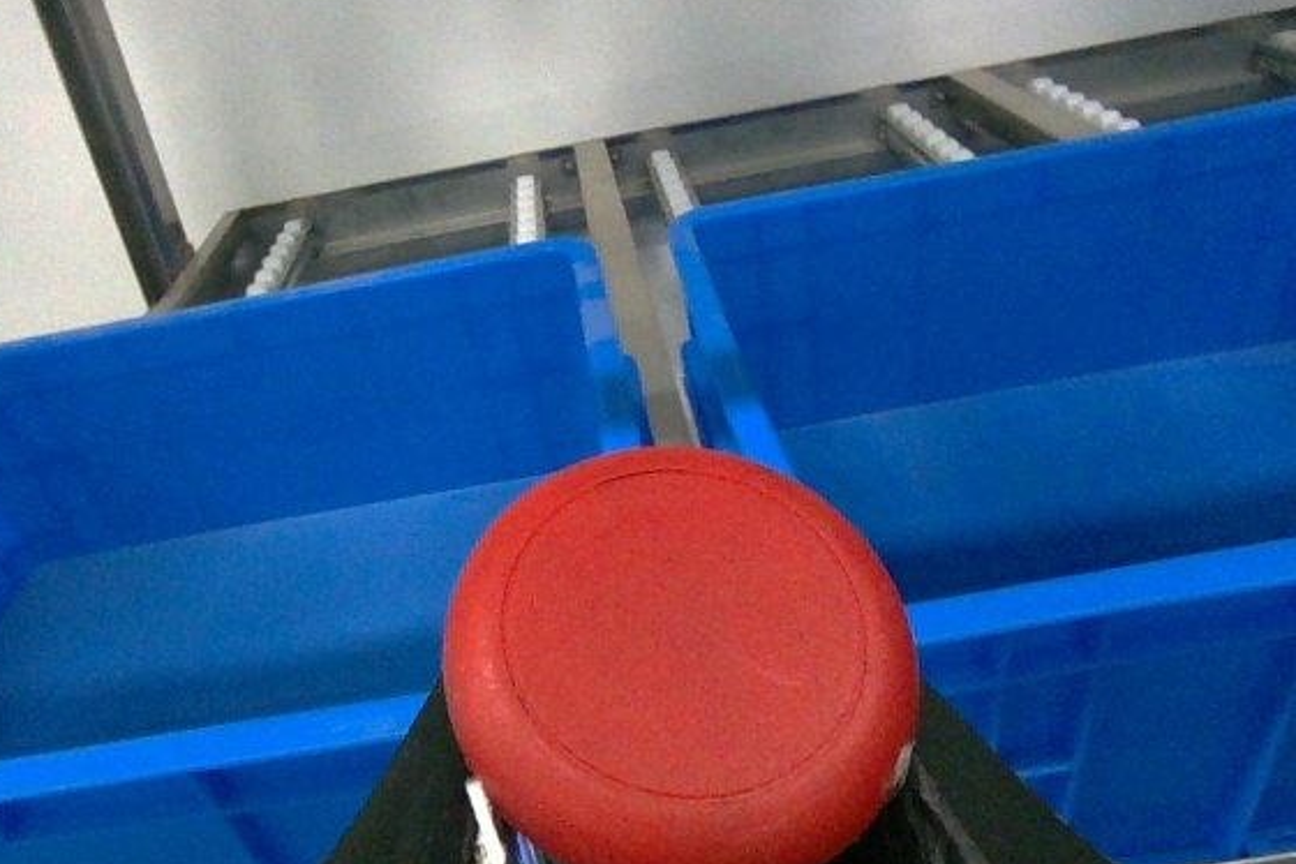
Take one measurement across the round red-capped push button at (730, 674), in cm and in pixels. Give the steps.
True size ~ 3.5 cm
Edges: (447, 674), (918, 674)
Size in the image = 918 - 447 = 471 px
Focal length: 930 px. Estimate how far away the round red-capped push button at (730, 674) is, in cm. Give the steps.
Depth = focal length * true size / size in the image = 930 * 3.5 / 471 = 6.9 cm
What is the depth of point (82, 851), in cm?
29.4
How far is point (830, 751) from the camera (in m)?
0.064
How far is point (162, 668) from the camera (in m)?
0.529
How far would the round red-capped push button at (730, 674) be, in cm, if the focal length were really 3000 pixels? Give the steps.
Depth = focal length * true size / size in the image = 3000 * 3.5 / 471 = 22.3 cm
